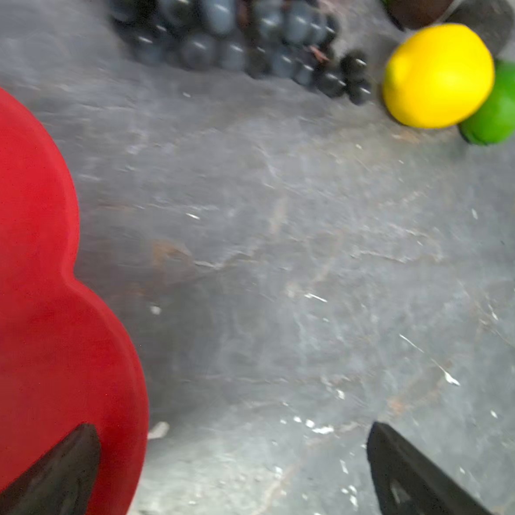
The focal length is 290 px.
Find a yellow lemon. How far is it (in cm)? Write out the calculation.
Location: (440, 68)
Edge pixels: (411, 37), (463, 119)
Apparent span = √((463 - 411)² + (119 - 37)²) = 97 px
Physical span ≈ 7.2 cm
Distance from the camera = focal length · physical span / apparent span = 290 · 7.2 / 97 = 21.5 cm
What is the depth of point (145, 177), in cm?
16.1
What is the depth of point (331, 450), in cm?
17.6
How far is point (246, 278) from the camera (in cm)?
17.5
